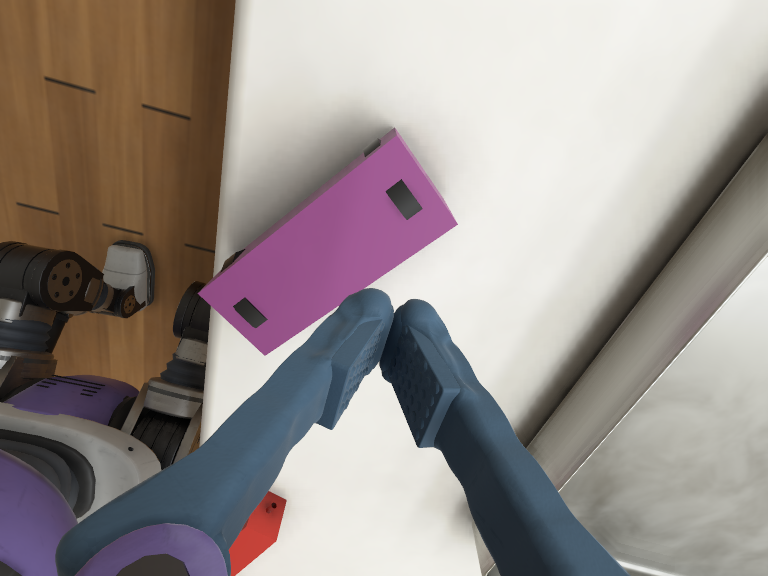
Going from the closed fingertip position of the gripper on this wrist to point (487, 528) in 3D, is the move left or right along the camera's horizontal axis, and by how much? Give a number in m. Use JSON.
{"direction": "right", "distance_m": 0.021}

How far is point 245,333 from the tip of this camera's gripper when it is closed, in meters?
0.128

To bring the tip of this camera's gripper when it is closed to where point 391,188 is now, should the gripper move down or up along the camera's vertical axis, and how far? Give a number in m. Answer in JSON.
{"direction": "up", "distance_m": 0.063}

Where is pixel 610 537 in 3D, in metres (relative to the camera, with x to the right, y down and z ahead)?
(0.236, 0.260, 0.400)

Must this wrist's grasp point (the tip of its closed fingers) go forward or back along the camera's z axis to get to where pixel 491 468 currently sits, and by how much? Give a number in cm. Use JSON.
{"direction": "back", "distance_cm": 5.2}

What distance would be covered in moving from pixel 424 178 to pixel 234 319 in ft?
0.443

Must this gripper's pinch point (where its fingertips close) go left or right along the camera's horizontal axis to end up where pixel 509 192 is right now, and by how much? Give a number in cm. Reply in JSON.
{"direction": "right", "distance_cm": 8.1}

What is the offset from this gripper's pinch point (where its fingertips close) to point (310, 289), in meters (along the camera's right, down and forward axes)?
(-0.042, -0.013, 0.082)

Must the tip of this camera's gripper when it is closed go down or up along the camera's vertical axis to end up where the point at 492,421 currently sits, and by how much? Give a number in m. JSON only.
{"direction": "down", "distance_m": 0.018}

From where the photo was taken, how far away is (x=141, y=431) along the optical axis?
2.252ft

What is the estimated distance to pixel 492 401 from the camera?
98mm

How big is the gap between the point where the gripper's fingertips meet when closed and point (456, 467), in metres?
0.053

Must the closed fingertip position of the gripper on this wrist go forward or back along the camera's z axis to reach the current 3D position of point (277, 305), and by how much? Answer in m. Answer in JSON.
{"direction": "forward", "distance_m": 0.087}

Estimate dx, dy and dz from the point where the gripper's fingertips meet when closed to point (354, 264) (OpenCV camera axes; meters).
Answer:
(-0.017, -0.027, 0.075)

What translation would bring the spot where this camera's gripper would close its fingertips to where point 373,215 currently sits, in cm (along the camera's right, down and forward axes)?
(-0.6, -5.1, 6.3)

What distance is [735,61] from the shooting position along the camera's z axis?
0.216 meters

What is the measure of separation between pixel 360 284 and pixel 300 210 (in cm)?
5.1

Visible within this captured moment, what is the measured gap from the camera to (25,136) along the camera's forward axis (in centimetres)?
95.2

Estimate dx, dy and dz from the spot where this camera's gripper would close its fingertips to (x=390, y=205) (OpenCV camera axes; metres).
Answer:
(0.002, -0.056, 0.061)

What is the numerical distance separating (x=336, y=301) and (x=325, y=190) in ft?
0.203
